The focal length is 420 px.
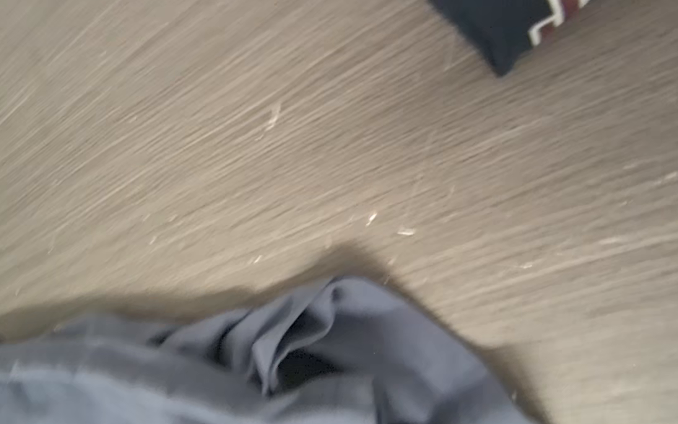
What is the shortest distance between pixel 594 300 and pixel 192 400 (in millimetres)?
186

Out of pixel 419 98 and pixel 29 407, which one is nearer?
pixel 419 98

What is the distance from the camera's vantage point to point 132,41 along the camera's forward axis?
0.866ft

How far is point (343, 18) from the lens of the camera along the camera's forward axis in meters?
0.20

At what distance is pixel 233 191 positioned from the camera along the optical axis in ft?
0.78

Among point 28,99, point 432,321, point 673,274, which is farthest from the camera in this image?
point 28,99

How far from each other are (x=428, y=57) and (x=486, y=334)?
0.12 m

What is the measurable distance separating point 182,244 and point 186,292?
0.091 ft

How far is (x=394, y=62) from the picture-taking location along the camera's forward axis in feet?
0.64

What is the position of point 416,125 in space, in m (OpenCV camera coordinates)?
(0.035, -0.036, 0.191)

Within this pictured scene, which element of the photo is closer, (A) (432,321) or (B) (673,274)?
(B) (673,274)

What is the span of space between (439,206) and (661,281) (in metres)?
0.09

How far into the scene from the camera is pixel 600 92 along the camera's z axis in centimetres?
16.2

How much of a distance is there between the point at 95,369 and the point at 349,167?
18.2 centimetres

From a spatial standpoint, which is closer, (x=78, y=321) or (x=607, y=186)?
(x=607, y=186)

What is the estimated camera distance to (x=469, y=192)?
0.18 metres

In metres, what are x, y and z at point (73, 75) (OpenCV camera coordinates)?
(-0.184, -0.087, 0.291)

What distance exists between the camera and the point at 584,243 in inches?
6.51

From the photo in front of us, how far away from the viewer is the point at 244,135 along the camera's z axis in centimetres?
23.1

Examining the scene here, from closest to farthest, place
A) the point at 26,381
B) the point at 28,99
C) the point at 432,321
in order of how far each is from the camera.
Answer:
1. the point at 432,321
2. the point at 26,381
3. the point at 28,99

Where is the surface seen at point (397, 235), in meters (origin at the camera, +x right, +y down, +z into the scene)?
(0.027, 0.011, 0.197)

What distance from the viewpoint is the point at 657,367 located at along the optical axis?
157 mm

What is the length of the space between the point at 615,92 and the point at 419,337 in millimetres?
120
